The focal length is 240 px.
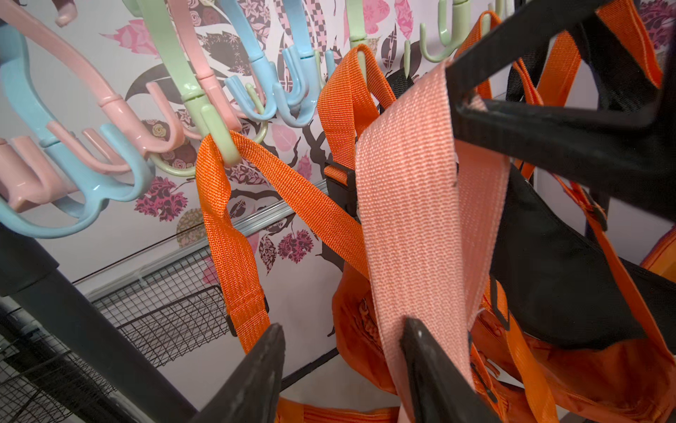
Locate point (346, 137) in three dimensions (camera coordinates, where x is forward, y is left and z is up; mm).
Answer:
(192, -5, 50)

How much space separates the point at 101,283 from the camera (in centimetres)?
43.3

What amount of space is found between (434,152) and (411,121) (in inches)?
0.51

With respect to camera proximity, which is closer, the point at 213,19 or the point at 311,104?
the point at 311,104

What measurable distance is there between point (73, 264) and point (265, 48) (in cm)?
48.9

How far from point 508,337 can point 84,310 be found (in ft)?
1.118

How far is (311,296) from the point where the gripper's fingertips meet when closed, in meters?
0.567

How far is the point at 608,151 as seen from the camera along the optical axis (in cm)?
5.9

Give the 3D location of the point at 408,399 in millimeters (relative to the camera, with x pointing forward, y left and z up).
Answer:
(93, -27, -73)

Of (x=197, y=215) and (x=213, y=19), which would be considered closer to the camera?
(x=213, y=19)

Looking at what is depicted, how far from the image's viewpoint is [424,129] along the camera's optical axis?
8.0 cm

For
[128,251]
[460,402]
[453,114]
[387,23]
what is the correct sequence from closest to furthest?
[460,402], [453,114], [128,251], [387,23]

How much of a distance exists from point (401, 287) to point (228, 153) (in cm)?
11.6

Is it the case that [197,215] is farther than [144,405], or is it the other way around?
[197,215]

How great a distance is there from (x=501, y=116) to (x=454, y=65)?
2.2 cm

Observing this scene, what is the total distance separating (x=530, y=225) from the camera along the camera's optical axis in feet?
1.061

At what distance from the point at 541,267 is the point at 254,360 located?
0.410 meters

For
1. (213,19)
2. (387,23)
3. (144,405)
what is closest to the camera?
(144,405)

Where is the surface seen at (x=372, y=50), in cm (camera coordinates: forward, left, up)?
(49.2, -6.7, 29.7)

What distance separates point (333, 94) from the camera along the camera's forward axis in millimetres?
181

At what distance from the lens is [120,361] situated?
0.531 ft

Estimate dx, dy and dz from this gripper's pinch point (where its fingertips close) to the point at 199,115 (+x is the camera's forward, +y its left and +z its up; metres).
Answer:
(0.045, 0.084, 0.100)

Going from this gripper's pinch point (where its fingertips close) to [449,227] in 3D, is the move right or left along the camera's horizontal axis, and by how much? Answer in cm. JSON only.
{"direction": "right", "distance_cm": 3.8}

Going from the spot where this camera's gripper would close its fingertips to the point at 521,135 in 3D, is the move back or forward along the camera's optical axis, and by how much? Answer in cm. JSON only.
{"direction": "back", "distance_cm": 2.4}

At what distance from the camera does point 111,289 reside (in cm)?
43.8

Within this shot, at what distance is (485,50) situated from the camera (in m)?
0.070

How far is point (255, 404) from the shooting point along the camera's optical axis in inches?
2.71
